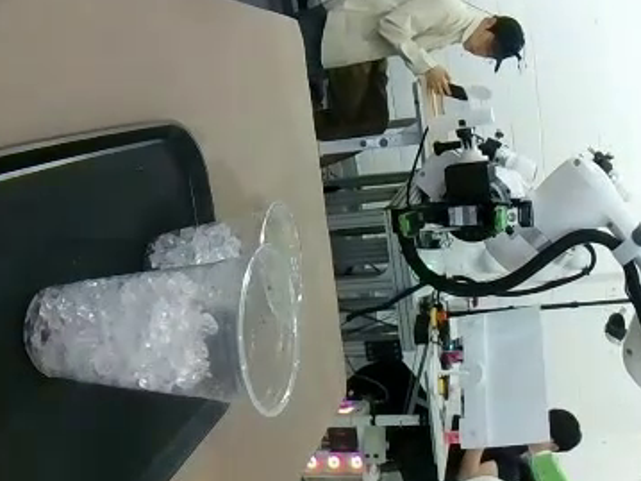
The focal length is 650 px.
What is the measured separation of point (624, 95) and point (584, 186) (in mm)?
3164

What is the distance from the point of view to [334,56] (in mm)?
2467

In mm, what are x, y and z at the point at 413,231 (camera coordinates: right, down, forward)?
(97, -10, 675)

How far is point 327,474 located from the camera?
9.991 feet

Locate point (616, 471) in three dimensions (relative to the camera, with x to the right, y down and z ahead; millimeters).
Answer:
(2008, 1521, 3859)

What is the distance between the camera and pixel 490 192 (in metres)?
0.686

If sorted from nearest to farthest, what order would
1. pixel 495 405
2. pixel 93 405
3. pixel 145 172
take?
pixel 93 405 → pixel 145 172 → pixel 495 405

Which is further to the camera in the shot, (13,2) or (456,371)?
(456,371)

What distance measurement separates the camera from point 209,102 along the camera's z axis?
626mm

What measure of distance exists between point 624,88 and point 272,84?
130.70 inches

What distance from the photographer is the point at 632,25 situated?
3.370m

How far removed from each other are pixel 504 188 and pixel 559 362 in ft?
12.643

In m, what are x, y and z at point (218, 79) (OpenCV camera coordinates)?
(-0.104, -0.166, 0.648)

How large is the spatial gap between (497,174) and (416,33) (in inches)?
69.10

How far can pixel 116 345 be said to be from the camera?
13.04 inches

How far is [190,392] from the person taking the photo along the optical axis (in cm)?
33.1

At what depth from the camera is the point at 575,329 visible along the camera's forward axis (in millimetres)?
4106

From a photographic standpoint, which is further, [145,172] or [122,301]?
[145,172]

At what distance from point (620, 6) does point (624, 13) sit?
0.047 meters

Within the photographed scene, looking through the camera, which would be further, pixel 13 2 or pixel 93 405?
pixel 93 405

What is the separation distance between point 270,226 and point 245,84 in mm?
290

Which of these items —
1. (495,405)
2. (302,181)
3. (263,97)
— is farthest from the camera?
(495,405)

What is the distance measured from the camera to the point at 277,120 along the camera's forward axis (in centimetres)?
80.7
